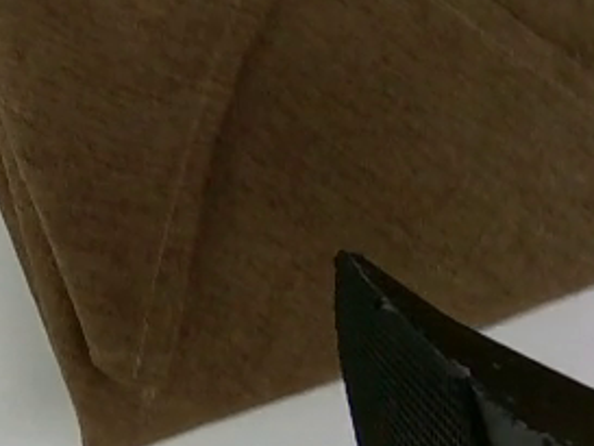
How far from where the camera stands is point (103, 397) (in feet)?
0.755

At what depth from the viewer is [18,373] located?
0.729 feet

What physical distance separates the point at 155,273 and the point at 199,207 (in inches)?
0.79

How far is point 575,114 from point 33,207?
15.2 cm

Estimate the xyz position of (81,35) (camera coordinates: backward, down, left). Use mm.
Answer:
(-191, -44, 50)

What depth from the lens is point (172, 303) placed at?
0.726 feet

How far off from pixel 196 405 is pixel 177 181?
68 mm

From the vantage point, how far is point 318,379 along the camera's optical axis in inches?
9.96

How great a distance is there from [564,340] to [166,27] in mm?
161

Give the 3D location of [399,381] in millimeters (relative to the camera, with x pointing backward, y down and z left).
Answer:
(-114, 20, -13)

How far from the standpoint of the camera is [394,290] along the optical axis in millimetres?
132

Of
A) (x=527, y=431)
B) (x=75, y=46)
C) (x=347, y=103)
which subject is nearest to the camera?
(x=527, y=431)

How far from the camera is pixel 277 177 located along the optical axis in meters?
0.227

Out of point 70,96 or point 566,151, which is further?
point 566,151

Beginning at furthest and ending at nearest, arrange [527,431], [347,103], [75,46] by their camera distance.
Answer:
1. [347,103]
2. [75,46]
3. [527,431]

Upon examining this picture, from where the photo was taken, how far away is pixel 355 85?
0.743 feet

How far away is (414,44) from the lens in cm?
22.7

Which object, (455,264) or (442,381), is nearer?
(442,381)

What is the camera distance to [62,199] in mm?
198

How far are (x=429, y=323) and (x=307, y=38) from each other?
4.66 inches

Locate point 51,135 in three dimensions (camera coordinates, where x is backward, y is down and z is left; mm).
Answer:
(-195, -20, 58)

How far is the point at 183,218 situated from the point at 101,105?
0.121 feet

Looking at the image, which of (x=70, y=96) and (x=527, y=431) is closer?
(x=527, y=431)
